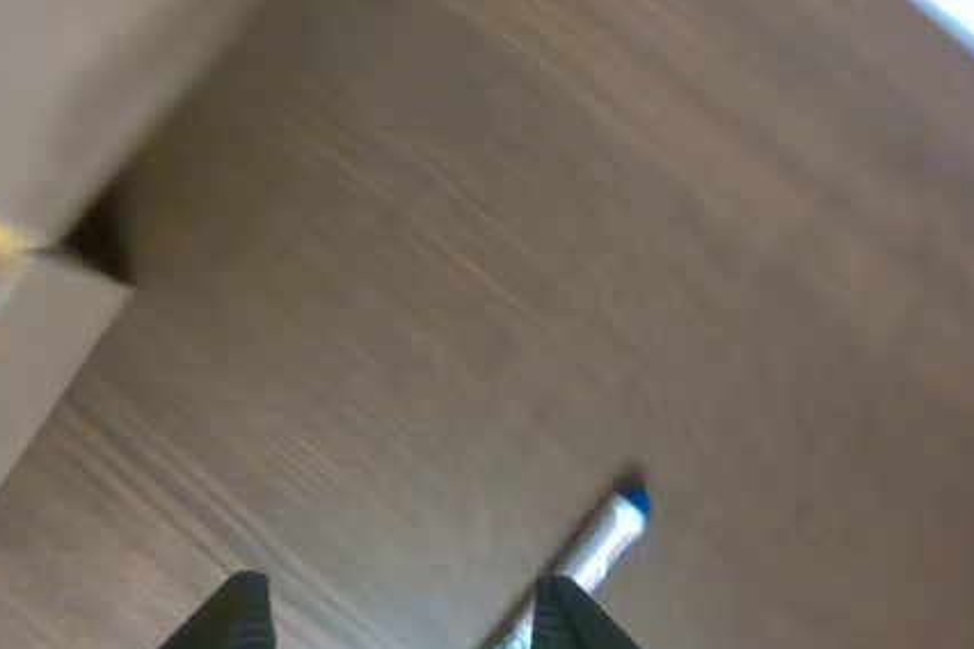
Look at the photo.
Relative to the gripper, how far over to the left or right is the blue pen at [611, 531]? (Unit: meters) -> 0.090 m to the right
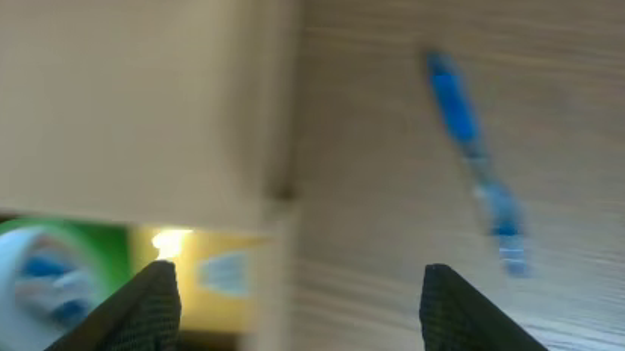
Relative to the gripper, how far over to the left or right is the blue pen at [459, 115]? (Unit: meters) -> 0.093 m to the right
